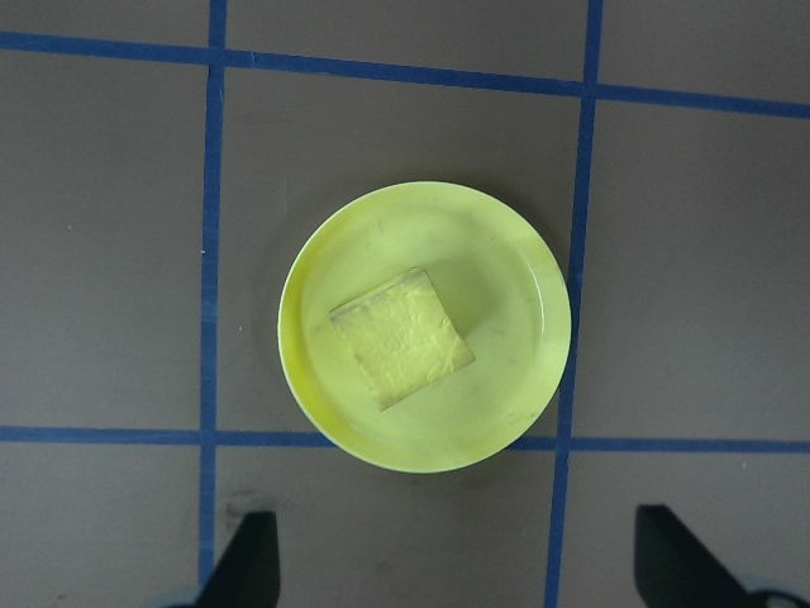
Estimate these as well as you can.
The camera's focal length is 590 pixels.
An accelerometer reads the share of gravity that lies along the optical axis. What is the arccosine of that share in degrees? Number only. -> 8
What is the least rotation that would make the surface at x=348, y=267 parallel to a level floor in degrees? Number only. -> 4
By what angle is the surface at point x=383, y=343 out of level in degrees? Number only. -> 1
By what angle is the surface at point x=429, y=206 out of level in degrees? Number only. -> 29
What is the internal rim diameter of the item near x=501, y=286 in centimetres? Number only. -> 18
